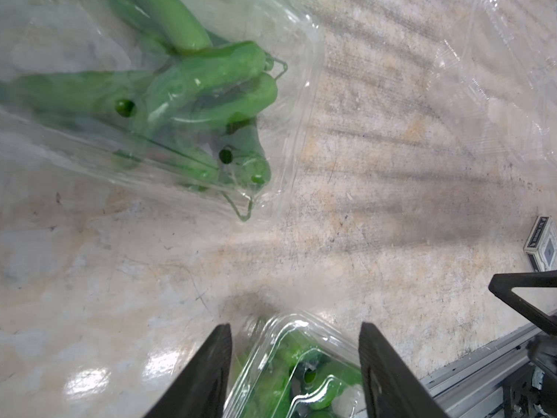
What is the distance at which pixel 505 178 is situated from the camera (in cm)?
38.2

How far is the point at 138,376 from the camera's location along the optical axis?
0.562 feet

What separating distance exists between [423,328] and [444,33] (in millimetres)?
366

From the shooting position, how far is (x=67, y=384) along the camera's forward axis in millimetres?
157

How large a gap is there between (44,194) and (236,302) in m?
0.133

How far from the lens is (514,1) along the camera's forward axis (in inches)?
16.31

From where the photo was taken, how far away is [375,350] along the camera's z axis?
0.256ft

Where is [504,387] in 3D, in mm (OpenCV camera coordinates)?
(341, 251, 360)

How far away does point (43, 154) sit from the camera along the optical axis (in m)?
0.152

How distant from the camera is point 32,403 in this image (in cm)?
15.1

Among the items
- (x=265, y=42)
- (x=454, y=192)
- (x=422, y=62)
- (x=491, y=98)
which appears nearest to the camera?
(x=265, y=42)

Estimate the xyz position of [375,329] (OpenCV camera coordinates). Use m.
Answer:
(0.035, 0.040, 0.088)

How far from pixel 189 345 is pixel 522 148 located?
22.91 inches

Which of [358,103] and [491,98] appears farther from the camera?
[491,98]

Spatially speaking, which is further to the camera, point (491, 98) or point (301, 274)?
point (491, 98)

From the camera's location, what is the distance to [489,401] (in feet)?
1.131

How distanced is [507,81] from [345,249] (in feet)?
1.439

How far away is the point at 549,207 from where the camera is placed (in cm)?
45.5

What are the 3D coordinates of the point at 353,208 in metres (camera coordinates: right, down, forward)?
(0.076, -0.001, 0.246)

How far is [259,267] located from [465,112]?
35.9 centimetres

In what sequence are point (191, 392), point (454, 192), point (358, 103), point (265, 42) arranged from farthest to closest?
1. point (454, 192)
2. point (358, 103)
3. point (265, 42)
4. point (191, 392)

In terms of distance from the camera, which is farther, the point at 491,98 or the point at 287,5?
the point at 491,98

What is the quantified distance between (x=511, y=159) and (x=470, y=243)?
189mm
